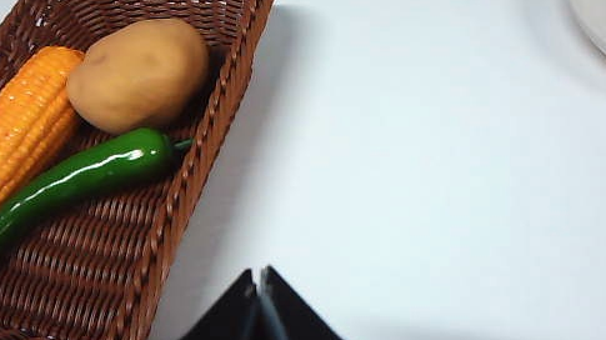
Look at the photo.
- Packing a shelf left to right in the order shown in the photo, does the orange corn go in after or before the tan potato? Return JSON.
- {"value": "before"}
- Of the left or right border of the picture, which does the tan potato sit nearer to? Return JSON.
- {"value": "left"}
